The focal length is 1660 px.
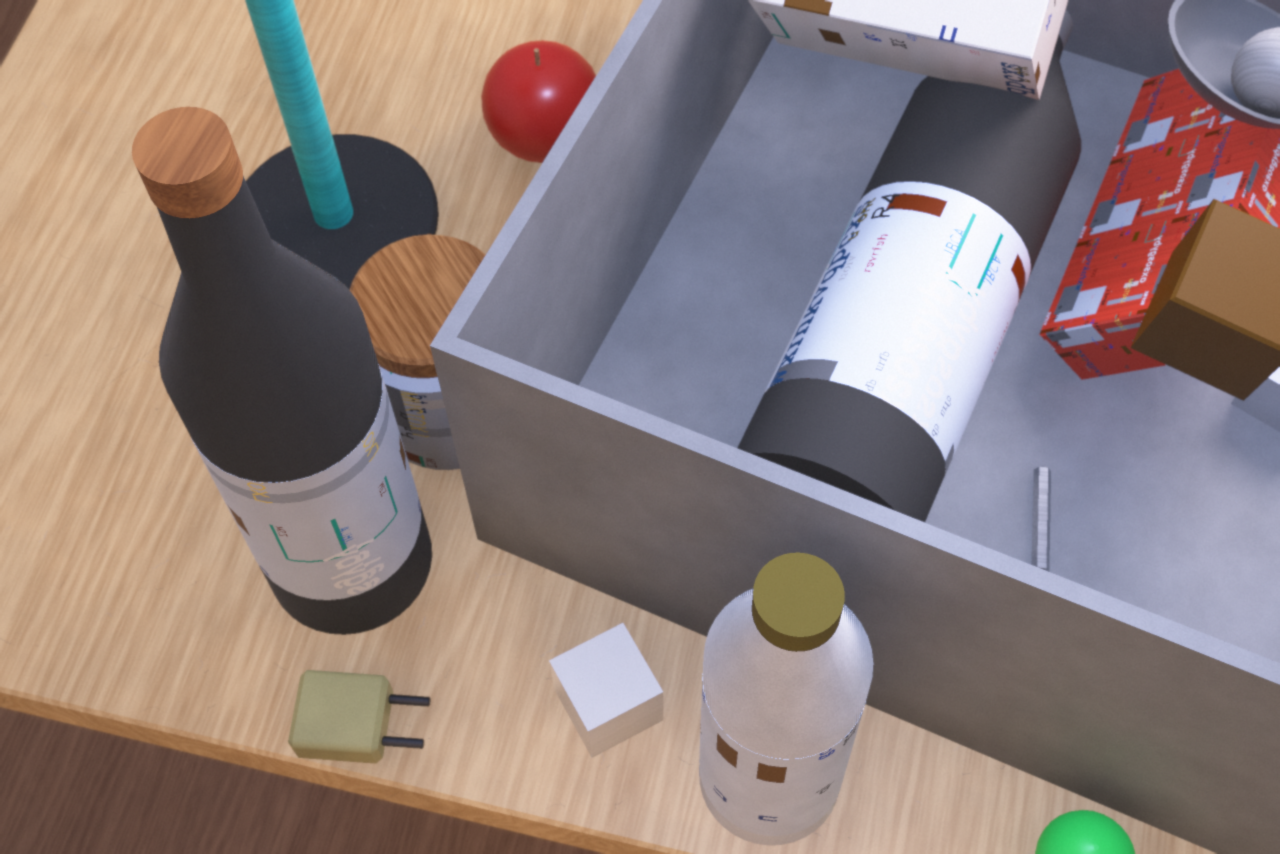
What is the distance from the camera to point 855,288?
734 millimetres

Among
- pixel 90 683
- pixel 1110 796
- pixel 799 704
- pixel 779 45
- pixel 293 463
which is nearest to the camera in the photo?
pixel 799 704

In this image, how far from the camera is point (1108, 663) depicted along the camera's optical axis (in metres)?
0.59

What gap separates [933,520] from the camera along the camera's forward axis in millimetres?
770

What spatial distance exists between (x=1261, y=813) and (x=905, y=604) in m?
0.16

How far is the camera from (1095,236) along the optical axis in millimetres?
807

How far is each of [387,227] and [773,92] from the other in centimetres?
22.0

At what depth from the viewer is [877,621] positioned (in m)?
0.65

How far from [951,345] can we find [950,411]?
29 millimetres

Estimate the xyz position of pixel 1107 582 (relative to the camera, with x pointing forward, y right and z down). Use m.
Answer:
(0.753, 0.212, 0.070)

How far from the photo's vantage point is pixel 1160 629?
563 millimetres

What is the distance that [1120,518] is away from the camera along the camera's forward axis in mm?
768

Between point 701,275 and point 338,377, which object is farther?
point 701,275

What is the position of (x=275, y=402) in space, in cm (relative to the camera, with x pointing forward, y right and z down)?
(58.1, -12.7, -0.9)

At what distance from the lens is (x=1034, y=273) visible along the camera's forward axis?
83.5 centimetres

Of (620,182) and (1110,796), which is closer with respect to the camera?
(1110,796)

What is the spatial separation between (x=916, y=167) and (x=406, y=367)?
25.2 centimetres
